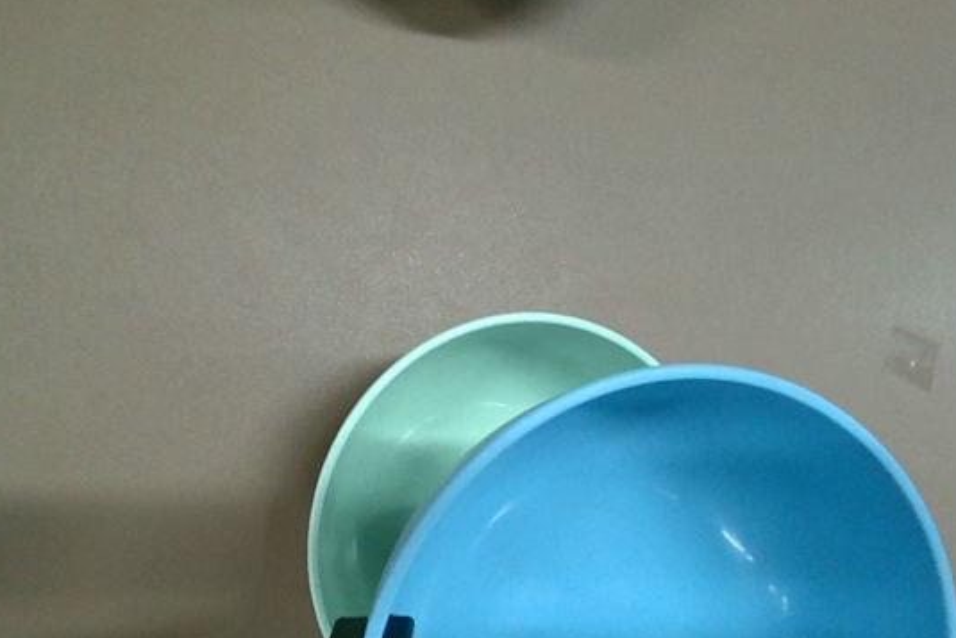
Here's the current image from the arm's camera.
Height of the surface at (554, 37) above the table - 0mm.
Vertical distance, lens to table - 243mm.
